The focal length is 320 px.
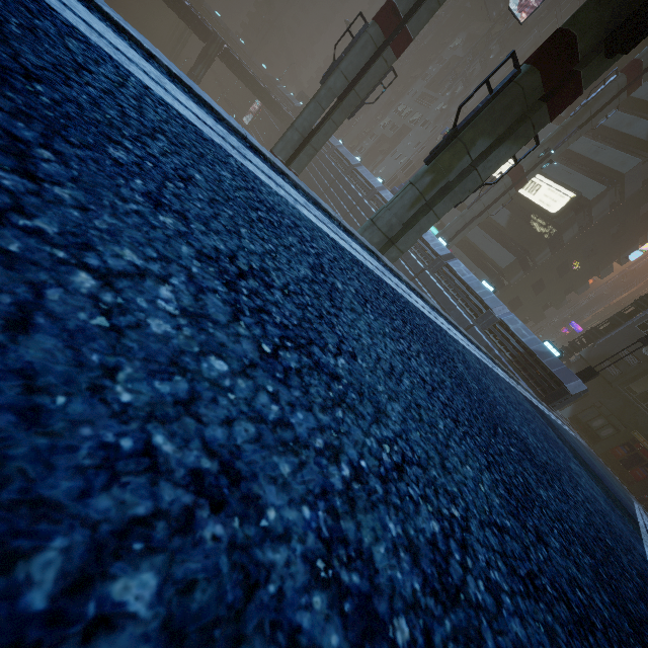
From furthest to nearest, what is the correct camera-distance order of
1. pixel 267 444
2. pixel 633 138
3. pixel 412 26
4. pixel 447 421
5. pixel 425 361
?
pixel 633 138
pixel 412 26
pixel 425 361
pixel 447 421
pixel 267 444

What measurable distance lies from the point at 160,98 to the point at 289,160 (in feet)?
64.6

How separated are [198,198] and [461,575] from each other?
1.30 m

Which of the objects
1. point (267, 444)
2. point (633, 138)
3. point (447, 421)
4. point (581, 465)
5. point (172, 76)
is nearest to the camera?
point (267, 444)

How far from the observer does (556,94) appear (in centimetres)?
996

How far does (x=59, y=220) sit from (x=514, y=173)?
104 feet

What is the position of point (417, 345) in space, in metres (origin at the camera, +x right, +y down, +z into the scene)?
(0.63, 0.15, 2.17)

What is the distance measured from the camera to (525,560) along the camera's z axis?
3.60ft

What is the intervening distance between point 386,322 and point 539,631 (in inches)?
54.2

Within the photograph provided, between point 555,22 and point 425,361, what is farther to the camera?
point 555,22

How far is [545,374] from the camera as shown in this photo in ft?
58.3

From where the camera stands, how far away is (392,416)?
1077 millimetres

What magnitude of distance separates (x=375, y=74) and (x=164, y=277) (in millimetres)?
21792

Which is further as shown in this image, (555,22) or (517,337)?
(555,22)

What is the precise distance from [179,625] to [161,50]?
107165 millimetres

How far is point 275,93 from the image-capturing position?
58656mm

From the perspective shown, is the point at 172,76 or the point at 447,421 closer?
the point at 447,421

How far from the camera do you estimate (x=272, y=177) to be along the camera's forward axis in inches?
93.5

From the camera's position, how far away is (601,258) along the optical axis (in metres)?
37.3

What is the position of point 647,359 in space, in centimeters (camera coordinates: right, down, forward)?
(2306, 256, 2309)

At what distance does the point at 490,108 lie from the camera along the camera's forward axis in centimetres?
983

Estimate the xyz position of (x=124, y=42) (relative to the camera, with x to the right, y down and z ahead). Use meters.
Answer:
(-1.19, -1.68, 1.94)

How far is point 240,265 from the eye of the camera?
99 cm
